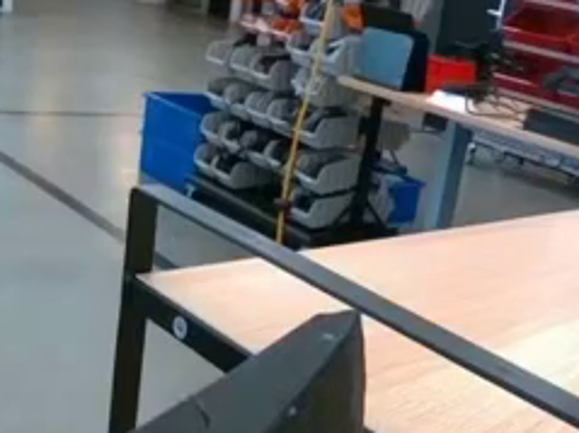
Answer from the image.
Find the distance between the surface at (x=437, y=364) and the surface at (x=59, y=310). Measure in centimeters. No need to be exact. 246 centimeters
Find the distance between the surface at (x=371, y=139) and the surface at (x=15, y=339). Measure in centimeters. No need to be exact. 150 centimeters
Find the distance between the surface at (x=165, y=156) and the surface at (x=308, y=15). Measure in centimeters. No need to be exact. 118 centimeters
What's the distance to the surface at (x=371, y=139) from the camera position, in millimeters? 3212 millimeters
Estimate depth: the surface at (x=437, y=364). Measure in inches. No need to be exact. 10 inches
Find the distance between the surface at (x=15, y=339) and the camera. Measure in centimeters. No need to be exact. 240 centimeters
